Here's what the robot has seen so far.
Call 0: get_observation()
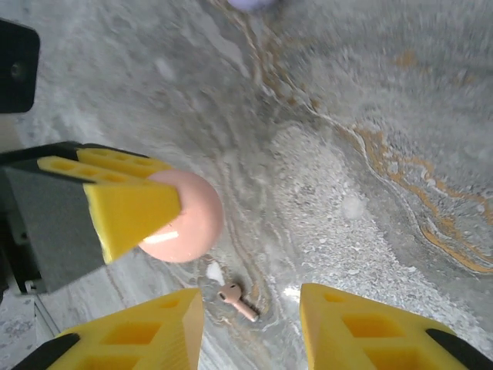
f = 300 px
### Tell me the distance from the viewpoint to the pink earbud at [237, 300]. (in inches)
Approximately 8.5 inches

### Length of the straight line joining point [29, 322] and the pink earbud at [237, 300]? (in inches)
Approximately 28.1 inches

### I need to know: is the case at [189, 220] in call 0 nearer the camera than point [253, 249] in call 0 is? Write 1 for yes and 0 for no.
1

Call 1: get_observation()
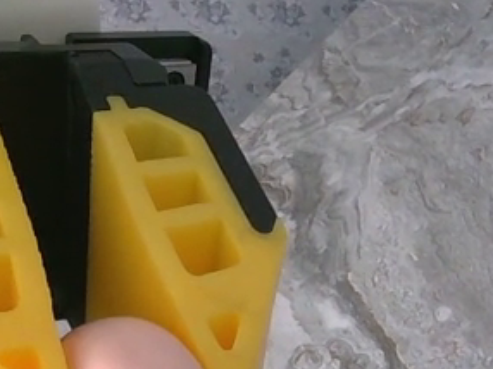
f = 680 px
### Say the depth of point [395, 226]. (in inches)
Approximately 19.8 inches

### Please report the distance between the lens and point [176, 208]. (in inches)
Approximately 4.5 inches

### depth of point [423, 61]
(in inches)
Approximately 23.8 inches

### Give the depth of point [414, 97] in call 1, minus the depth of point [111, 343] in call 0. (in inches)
20.3 inches

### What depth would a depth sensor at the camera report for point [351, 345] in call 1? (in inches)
Approximately 18.0 inches

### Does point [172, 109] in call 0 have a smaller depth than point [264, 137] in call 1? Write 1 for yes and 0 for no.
1

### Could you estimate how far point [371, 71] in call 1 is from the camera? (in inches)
Approximately 25.4 inches

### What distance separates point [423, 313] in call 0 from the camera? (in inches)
Approximately 5.5 inches

